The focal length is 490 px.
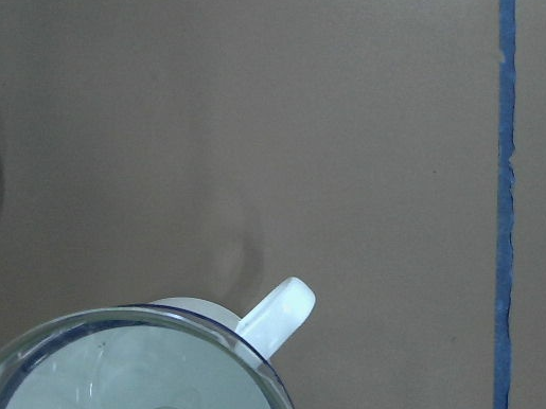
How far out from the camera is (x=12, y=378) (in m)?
0.184

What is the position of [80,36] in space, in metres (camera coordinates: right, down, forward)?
(-0.105, -0.092, 0.271)

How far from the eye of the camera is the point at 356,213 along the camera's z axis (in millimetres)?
271

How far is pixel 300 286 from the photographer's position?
199mm

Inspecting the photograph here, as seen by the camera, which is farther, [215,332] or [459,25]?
[459,25]

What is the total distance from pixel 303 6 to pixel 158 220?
0.144m

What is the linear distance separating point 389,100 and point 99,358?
0.198 metres

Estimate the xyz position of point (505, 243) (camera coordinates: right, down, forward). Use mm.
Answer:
(129, 22, 273)

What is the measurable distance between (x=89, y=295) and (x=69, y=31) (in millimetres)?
144

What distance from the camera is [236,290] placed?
0.265m

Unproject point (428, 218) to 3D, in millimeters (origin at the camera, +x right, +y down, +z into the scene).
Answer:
(86, 8, 272)

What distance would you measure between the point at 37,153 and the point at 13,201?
1.15 inches

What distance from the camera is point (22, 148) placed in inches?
10.43

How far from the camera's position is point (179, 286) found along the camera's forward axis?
0.263 m

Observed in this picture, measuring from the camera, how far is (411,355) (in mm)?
266

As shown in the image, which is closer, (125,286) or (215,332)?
(215,332)

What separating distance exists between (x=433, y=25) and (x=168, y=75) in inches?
5.95

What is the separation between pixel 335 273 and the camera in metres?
0.268

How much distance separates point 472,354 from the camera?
268mm

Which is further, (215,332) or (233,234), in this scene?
(233,234)

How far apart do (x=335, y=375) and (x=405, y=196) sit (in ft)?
0.345
